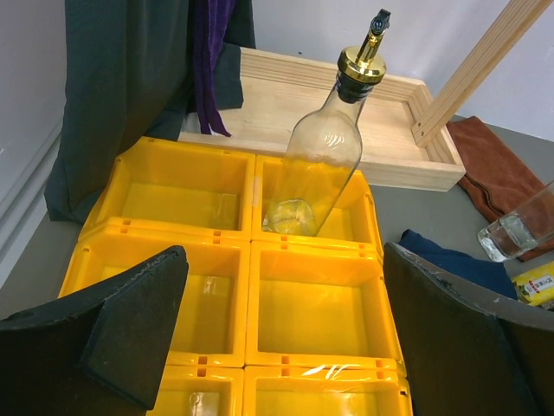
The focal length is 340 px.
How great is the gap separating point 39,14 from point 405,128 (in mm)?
599

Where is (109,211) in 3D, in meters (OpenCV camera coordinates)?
(-0.193, 0.004, 0.377)

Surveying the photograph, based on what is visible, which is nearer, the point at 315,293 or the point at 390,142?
the point at 315,293

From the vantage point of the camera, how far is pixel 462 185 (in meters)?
0.587

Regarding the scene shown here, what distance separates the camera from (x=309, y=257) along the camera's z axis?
36.3 centimetres

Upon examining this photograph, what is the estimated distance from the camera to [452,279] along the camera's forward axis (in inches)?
3.90

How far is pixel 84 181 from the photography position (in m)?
0.313

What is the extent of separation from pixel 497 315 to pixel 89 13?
22.6cm

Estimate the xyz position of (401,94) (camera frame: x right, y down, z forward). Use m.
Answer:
(0.239, -0.228, 0.671)

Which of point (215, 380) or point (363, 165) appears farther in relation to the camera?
point (363, 165)

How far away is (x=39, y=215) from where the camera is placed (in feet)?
1.322

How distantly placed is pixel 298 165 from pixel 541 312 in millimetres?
248

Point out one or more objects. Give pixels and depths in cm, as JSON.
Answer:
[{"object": "wooden tray", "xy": [286, 94], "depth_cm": 61.4}]

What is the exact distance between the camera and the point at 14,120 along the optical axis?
434mm

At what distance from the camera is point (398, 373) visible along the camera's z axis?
1.047 ft

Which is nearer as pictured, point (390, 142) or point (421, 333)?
point (421, 333)

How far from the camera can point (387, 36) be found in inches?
23.90
